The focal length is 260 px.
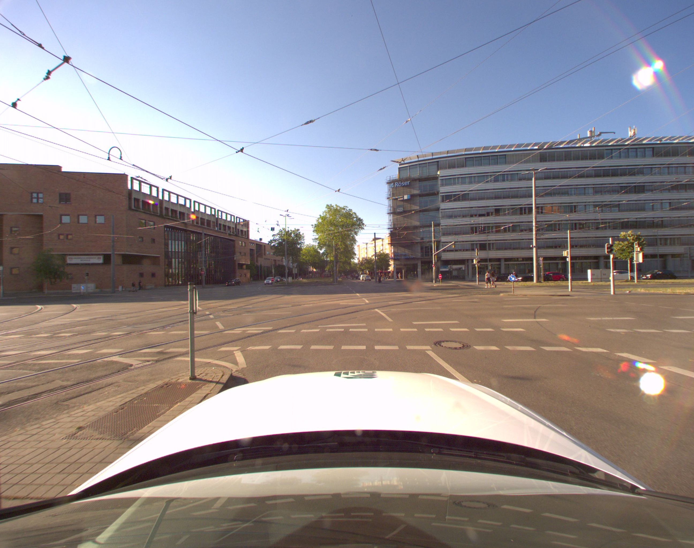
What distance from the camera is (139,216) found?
157 feet

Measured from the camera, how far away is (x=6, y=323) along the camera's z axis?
1036 centimetres

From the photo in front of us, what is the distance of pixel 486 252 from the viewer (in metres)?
49.7

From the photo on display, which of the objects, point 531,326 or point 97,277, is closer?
point 531,326

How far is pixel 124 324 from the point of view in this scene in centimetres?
936

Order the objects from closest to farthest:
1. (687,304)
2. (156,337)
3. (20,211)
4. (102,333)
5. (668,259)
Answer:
(156,337) → (102,333) → (687,304) → (20,211) → (668,259)

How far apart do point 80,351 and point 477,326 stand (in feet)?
32.7

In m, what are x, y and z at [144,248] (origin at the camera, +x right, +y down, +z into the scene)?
(-38.90, -4.45, 48.62)

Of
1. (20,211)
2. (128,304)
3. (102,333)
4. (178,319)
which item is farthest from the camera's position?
(20,211)

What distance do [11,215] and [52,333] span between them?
195 feet

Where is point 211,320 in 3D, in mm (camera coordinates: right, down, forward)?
(-5427, 1823, 10058)

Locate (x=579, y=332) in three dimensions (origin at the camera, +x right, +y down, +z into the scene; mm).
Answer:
(5919, 1543, 6757)

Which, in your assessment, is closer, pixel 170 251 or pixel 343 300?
pixel 343 300

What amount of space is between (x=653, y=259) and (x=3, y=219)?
398ft

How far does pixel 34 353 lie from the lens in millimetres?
5760

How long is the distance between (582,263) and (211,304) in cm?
6255

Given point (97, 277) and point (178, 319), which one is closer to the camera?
point (178, 319)

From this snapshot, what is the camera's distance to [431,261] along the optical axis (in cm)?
5838

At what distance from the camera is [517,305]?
12.1 m

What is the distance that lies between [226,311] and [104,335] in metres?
5.06

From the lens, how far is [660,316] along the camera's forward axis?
8967 millimetres

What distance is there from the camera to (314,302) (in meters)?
16.2

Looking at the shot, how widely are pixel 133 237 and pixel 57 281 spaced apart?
11865mm
